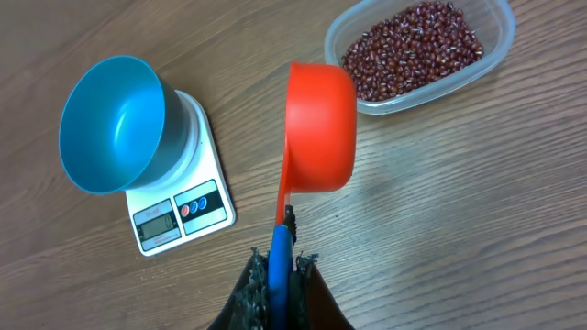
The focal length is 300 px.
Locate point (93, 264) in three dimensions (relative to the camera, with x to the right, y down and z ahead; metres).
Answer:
(-0.306, 0.157, 0.457)

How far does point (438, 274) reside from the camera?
303mm

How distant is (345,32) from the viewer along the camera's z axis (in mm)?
312

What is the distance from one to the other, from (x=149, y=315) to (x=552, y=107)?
0.540m

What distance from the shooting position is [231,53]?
0.434 metres

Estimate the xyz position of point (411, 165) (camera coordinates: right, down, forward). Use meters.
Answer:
(0.133, 0.002, 0.328)

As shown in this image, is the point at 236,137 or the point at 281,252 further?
the point at 236,137

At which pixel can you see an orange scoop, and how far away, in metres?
(321, 124), 0.114 metres

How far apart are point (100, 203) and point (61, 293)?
155 mm

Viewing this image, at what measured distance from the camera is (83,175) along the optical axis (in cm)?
36.4

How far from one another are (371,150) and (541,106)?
6.75 inches

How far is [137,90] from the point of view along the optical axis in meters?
0.404

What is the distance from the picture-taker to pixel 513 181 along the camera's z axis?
0.294 metres

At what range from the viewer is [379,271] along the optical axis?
0.322m

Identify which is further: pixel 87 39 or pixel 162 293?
pixel 87 39

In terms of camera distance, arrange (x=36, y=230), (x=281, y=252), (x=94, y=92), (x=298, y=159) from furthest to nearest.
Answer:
(x=36, y=230), (x=94, y=92), (x=298, y=159), (x=281, y=252)

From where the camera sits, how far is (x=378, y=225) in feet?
1.082

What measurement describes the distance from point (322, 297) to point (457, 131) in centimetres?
31.2

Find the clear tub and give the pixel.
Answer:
(496, 41)
